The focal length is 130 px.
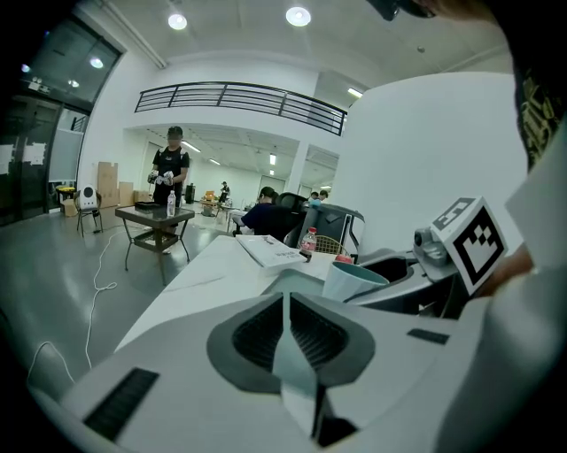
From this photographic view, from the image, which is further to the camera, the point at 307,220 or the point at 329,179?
the point at 329,179

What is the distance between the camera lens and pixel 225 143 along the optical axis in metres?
3.64

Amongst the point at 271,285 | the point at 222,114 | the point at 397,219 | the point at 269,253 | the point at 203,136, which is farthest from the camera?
the point at 203,136

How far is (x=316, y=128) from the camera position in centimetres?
251.3

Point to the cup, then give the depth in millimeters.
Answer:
(352, 281), 129 millimeters

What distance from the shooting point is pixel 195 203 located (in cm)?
463.5

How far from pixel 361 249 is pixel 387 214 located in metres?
0.55

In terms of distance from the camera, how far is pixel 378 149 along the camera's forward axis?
1.51 metres

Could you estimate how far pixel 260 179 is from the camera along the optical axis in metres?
4.84

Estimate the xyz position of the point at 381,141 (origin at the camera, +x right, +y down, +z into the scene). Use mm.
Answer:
(1396, -1239, 1458)

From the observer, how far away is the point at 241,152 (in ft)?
13.86

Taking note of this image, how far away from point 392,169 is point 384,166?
152mm

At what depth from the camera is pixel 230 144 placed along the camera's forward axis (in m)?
3.69

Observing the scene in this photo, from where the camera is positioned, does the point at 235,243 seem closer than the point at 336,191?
Yes

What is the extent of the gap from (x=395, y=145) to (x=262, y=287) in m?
2.08

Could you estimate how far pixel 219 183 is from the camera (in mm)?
4758

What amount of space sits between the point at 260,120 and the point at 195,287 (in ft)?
10.68

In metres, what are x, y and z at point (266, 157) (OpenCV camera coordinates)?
(-0.577, -2.350, 4.119)
